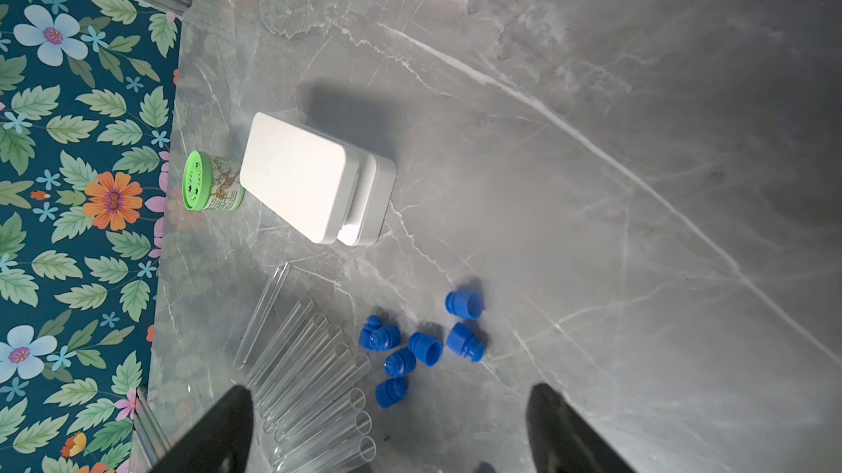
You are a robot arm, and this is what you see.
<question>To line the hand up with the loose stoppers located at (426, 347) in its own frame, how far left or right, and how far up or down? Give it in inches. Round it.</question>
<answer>Aligning the claw with the loose stoppers located at (426, 347) in the gripper frame takes 1in to the right and 3in down.</answer>
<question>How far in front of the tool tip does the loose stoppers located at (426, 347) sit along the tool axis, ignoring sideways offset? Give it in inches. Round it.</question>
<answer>Around 4in forward.</answer>
